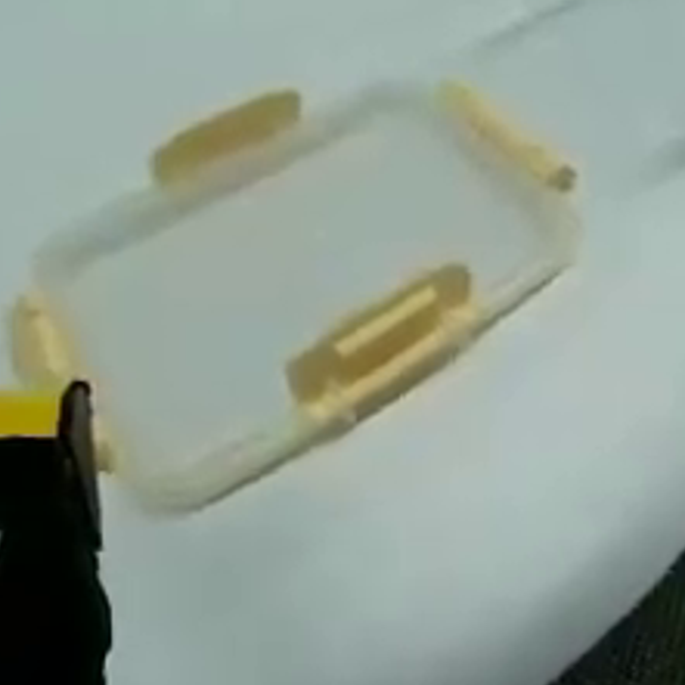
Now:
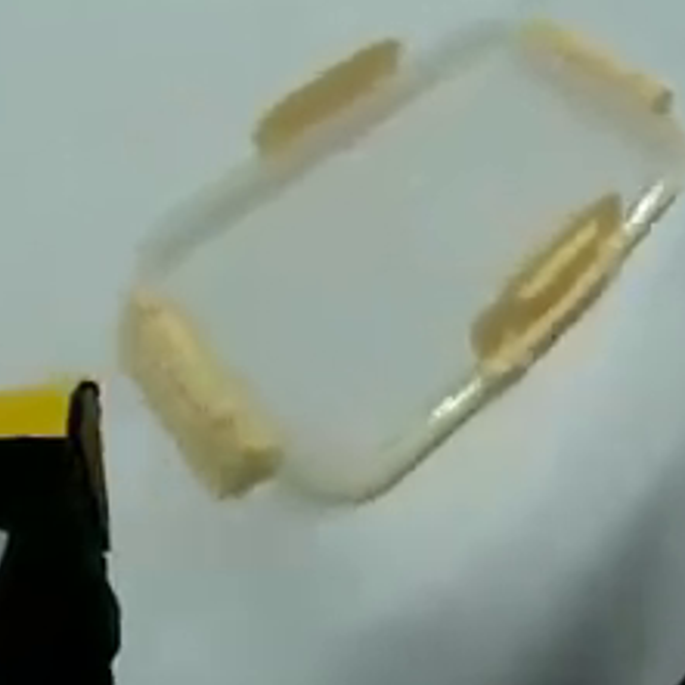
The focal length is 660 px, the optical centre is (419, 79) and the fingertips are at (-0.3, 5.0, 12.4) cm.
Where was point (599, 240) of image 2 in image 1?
[440, 308]
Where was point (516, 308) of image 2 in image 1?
[335, 361]
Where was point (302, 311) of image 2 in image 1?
[165, 332]
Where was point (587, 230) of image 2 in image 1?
[421, 297]
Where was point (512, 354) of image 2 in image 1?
[336, 404]
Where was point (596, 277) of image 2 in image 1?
[439, 344]
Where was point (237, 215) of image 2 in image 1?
[132, 237]
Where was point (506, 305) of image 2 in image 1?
[324, 356]
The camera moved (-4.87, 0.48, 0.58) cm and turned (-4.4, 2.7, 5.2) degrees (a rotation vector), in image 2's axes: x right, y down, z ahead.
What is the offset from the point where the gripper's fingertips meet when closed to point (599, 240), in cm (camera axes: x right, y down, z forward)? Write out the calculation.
In image 1: (440, 308)
Lens distortion: small
Corrected for the turn = (440, 308) rotated by (4.4, -2.7, -5.2) degrees = (427, 251)
Disparity in x = 427 − 599 = -172 px
Pixels from centre = 427 − 419 = 8 px
Depth = (focal length × move right − pixels from centre × move ahead) ÷ disparity = (660 × (-4.87) − 8 × 0.58) ÷ (-172) = (-3214.2 − 4.64) ÷ (-172) = -3218.84 ÷ (-172) = 18.7 cm
Right of the camera ≈ 5.3 cm
Down from the camera ≈ 4.8 cm
Offset = (right, down, depth) − fingertips = (5.3, 4.8, 18.7) − (-0.3, 5.0, 12.4) = (5.6, -0.2, 6.3) cm
Is that point where the fingertips would close? no
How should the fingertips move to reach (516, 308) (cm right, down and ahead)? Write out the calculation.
In image 1: (335, 361)
Lens distortion: large, but it has little effect on this depth
Corrected for the turn = (335, 361) rotated by (4.4, -2.7, -5.2) degrees = (329, 312)
Disparity in x = 329 − 516 = -187 px
Pixels from centre = 329 − 419 = -90 px
Depth = (focal length × move right − pixels from centre × move ahead) ÷ disparity = (660 × (-4.87) − (-90) × 0.58) ÷ (-187) = (-3214.2 − (-52.2)) ÷ (-187) = -3162 ÷ (-187) = 16.9 cm
Right of the camera ≈ 2.6 cm
Down from the camera ≈ 6.2 cm
Offset = (right, down, depth) − fingertips = (2.6, 6.2, 16.9) − (-0.3, 5.0, 12.4) = (2.9, 1.2, 4.5) cm
Is that point where the fingertips would close? no
